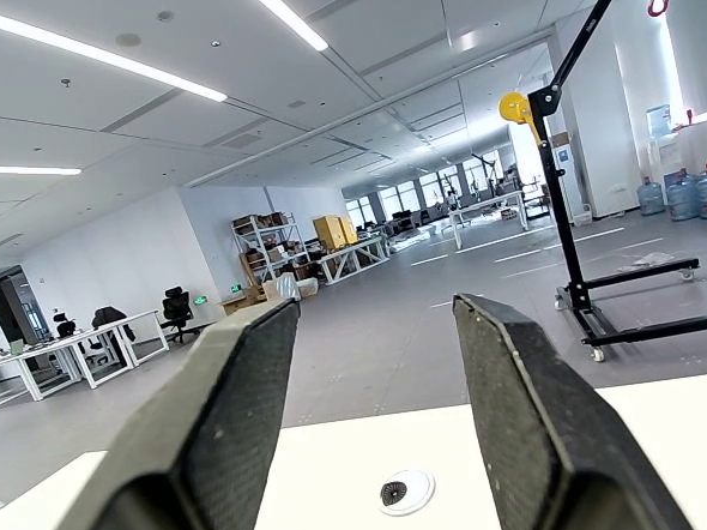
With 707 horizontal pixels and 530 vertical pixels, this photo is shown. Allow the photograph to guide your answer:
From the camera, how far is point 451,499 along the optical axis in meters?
0.304

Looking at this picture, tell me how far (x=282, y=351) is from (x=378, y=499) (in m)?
0.319

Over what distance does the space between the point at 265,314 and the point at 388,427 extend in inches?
16.15

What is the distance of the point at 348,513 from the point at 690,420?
314 millimetres

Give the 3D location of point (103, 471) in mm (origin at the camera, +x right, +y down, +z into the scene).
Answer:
(-38, 31, 55)

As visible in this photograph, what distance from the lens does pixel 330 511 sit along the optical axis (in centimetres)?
33.5

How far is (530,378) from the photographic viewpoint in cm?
6.1

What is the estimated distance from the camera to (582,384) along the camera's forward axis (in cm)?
6.2

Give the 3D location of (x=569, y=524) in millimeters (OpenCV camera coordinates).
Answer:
(37, 45, 59)

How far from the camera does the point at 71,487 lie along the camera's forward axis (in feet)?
1.906

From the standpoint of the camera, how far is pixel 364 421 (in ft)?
1.530

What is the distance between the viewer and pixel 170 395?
0.060 metres

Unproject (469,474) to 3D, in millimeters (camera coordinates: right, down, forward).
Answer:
(108, 195, 325)

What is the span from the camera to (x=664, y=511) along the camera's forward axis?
0.056 m

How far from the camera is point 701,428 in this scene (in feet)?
0.927
